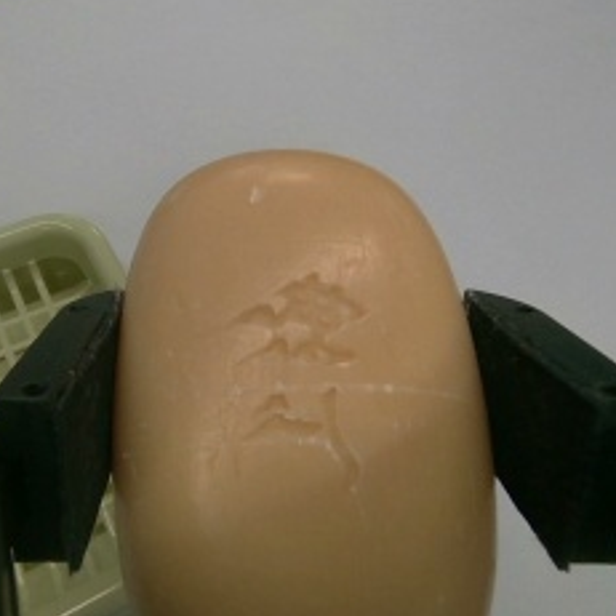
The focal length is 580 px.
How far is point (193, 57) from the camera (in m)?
0.299
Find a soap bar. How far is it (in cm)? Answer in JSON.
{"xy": [305, 484], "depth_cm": 7.1}
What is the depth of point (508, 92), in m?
0.304
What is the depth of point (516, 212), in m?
0.258
